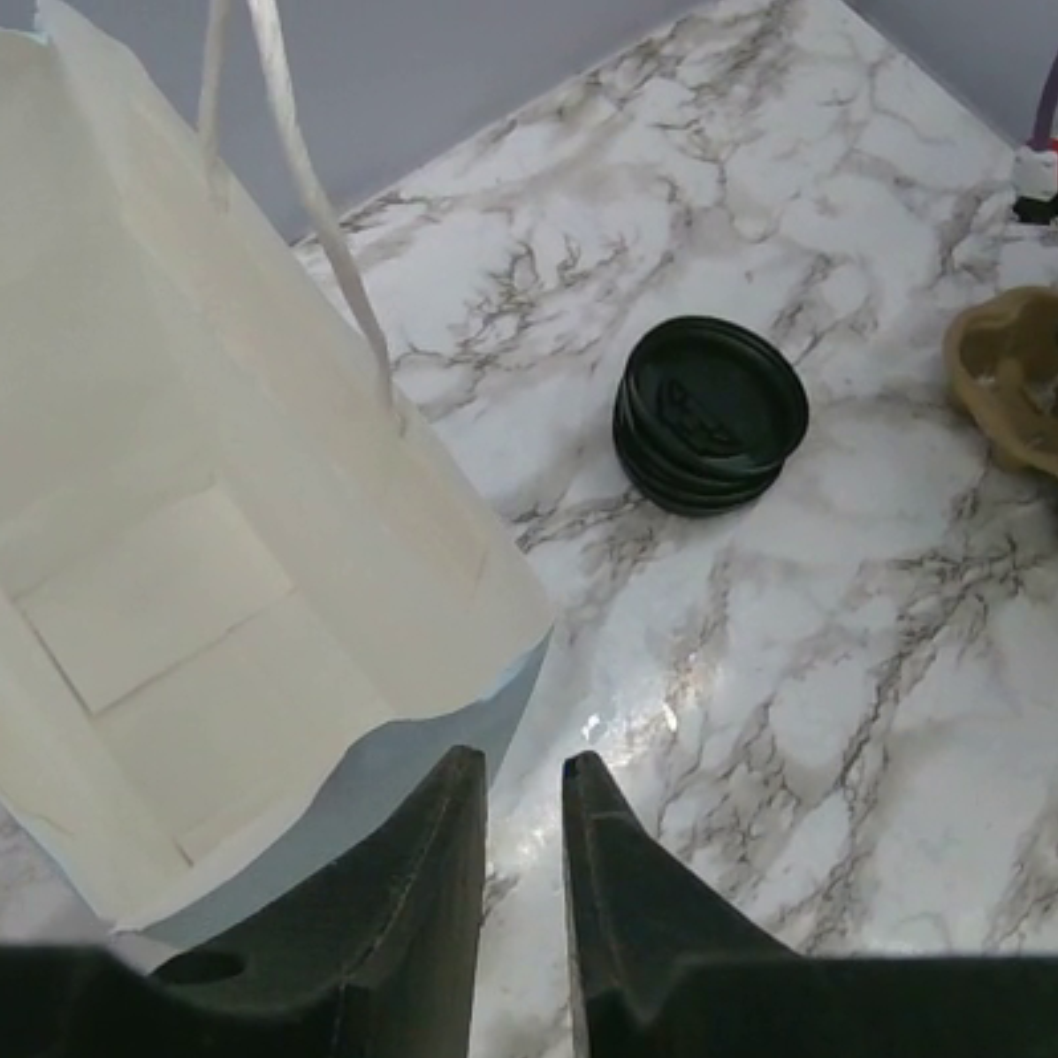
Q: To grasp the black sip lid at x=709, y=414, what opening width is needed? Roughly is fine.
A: It measures about 4 inches.
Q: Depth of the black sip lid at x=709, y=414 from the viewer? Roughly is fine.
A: Roughly 20 inches.
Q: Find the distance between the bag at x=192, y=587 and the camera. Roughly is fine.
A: Its depth is about 19 inches.
